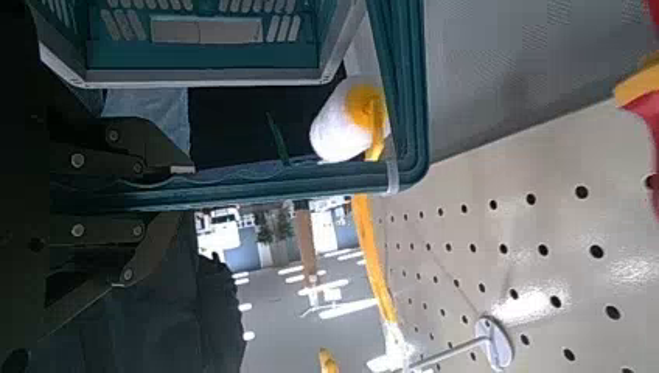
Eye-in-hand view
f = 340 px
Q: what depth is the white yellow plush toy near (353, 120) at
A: 7.7in
